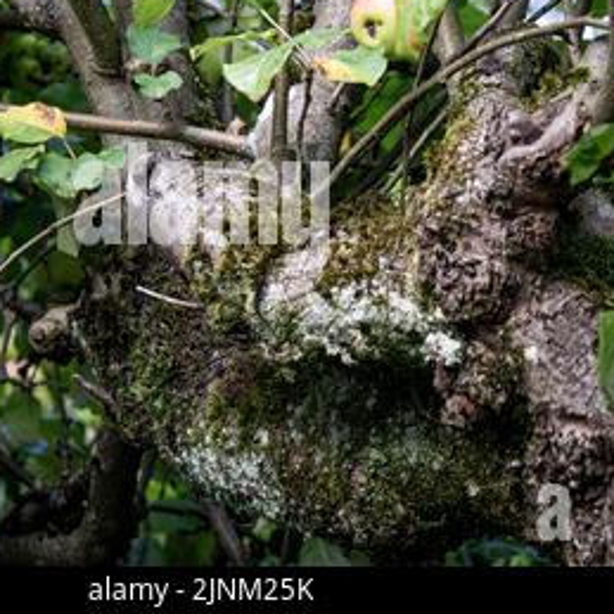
front-most of the thin twig @ column 439, row 81, the curved branch @ column 96, row 520 ... The thin twig
the curved branch @ column 96, row 520 distance from the yellowing leaf @ column 32, row 124 ... 1.7 feet
distance camera to the yellowing leaf @ column 32, row 124 ... 4.6 feet
